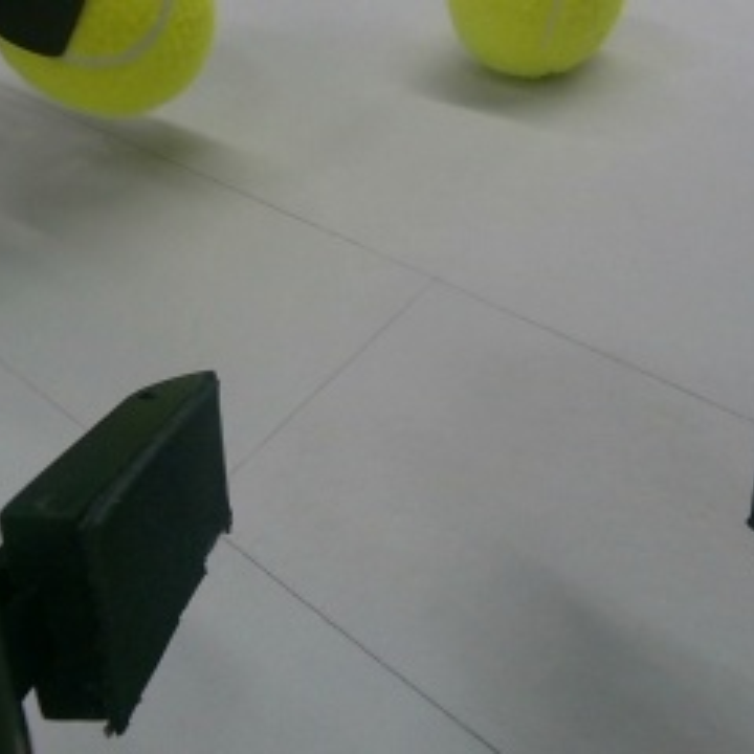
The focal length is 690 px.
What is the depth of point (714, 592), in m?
0.134
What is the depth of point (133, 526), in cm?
7.1
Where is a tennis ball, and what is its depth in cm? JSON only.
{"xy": [133, 58], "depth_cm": 19.4}
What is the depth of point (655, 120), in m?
0.248
